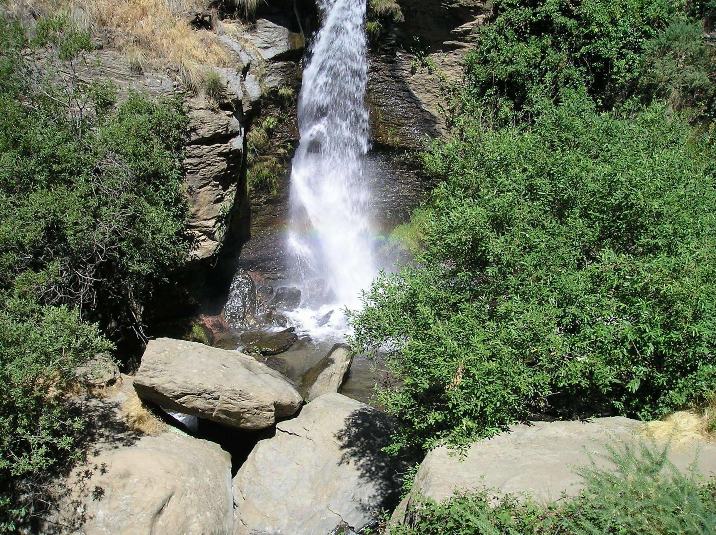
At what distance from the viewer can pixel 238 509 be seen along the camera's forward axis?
7.29 meters

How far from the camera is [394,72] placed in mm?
13469

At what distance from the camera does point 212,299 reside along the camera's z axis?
12.1 m

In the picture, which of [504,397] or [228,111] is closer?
[504,397]

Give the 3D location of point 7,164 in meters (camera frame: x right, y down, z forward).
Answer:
(-4.73, -1.39, 7.46)

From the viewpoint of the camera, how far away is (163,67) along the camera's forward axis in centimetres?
1029

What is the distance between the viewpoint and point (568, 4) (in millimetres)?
12117

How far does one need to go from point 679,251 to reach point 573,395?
187 cm

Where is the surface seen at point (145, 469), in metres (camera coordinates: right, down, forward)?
(-2.60, 2.47, 6.75)

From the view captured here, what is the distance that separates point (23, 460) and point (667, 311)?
6.55 meters

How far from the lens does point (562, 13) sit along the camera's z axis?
12234 millimetres

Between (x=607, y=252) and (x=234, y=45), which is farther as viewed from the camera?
(x=234, y=45)

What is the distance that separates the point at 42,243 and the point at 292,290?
19.4 feet

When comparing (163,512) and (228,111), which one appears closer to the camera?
(163,512)

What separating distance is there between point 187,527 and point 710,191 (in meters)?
7.70

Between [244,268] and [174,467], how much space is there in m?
6.36

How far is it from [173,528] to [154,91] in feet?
24.2

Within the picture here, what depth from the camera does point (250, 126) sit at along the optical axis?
12242 millimetres

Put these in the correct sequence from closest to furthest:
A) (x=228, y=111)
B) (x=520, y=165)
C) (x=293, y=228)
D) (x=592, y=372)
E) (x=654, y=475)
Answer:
(x=654, y=475) → (x=592, y=372) → (x=520, y=165) → (x=228, y=111) → (x=293, y=228)

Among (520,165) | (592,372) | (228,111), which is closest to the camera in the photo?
(592,372)

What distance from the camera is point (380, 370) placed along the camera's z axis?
10430mm

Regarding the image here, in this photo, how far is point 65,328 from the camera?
638 cm

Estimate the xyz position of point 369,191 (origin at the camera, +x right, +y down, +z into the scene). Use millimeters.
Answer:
(303, -1956, 14156)
